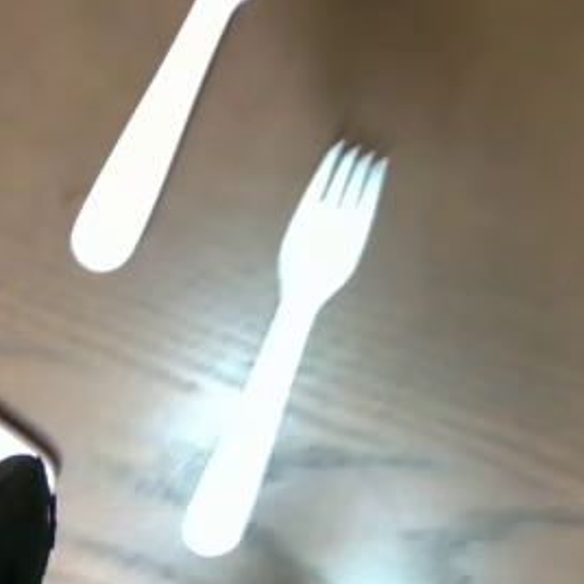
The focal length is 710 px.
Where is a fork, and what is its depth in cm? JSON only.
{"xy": [327, 232], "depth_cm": 25.8}
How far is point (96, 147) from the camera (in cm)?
25.1
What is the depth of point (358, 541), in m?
0.274
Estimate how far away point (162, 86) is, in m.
0.249
